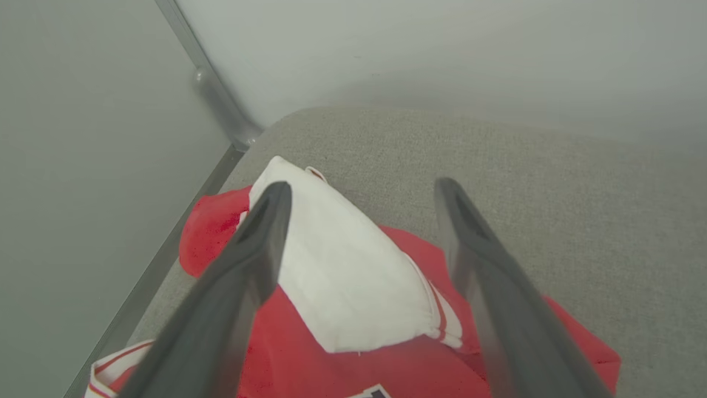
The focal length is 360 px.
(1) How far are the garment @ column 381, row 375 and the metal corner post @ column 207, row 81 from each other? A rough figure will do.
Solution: 23 inches.
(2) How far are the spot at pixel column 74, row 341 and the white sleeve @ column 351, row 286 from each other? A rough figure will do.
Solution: 22 inches.
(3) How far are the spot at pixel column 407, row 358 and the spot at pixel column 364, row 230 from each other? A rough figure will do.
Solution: 3 inches.
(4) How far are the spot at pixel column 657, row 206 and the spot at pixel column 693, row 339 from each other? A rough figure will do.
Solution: 4 inches.
